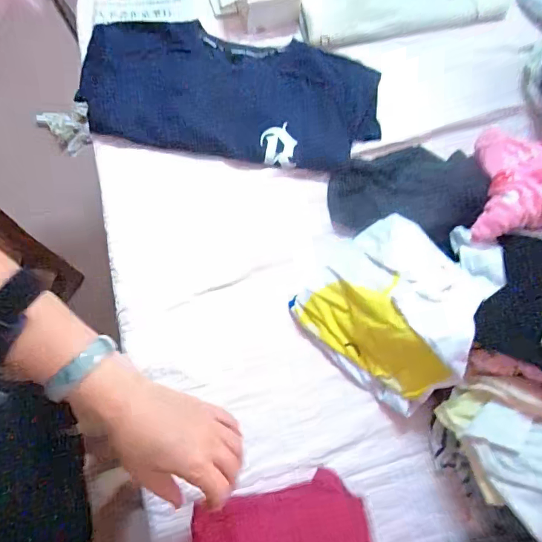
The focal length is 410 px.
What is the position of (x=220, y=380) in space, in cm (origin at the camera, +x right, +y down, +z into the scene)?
(-6.4, 13.7, 52.2)

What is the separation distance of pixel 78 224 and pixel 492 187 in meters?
1.118

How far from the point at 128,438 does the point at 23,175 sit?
110.7cm

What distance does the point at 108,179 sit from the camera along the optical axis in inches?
23.93

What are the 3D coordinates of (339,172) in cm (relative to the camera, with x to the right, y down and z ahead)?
(10.1, -14.5, 61.4)

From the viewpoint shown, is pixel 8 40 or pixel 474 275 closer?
pixel 474 275

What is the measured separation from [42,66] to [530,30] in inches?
38.51

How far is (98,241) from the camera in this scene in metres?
1.252

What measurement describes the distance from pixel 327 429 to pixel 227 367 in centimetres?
14.5

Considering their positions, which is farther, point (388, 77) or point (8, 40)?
point (8, 40)

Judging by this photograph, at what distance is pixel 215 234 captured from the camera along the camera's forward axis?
23.06 inches

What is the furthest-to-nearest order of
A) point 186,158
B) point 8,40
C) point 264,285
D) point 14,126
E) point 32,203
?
point 32,203 > point 14,126 > point 8,40 > point 186,158 > point 264,285

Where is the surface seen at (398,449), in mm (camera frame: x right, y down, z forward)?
(155, 216, 504)

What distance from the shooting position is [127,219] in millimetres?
593

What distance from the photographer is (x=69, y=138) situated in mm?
1235

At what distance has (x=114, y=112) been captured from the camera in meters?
0.638

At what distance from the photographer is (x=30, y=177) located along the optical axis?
1163mm

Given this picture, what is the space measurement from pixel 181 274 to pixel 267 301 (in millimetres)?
124

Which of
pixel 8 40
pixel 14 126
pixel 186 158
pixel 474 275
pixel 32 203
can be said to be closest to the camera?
pixel 474 275

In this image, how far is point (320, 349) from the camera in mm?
534

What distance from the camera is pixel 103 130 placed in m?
0.630

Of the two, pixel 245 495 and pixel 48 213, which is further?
pixel 48 213

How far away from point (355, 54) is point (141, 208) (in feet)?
1.383
